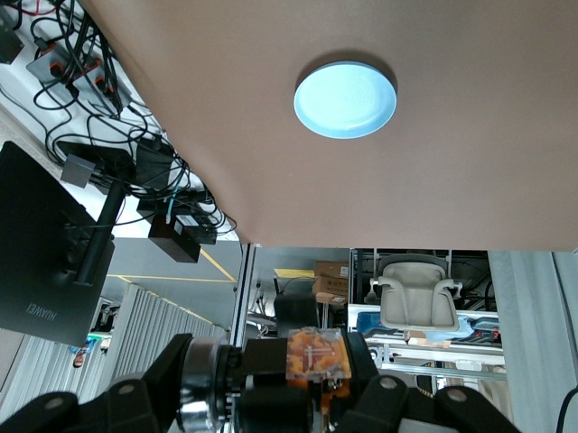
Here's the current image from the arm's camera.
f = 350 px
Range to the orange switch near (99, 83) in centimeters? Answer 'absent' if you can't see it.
It's 64.7 cm away.

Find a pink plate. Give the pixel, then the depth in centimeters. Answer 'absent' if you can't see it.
absent

